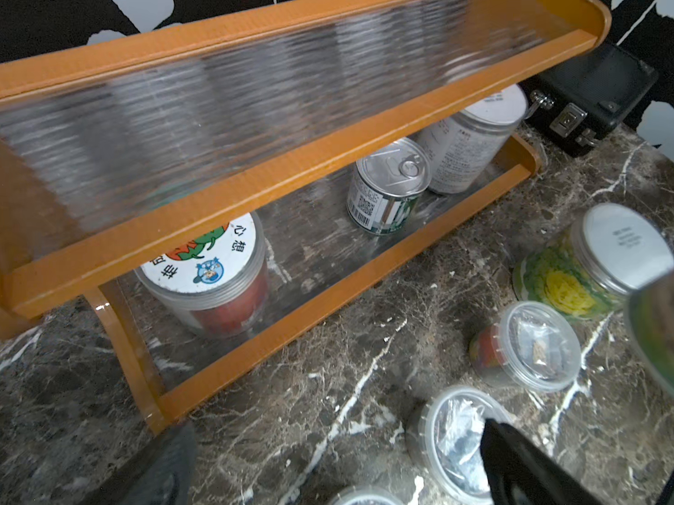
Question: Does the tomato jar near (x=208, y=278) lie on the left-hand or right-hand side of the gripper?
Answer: left

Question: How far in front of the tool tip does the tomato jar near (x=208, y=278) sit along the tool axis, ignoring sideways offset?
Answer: roughly 10.3 centimetres

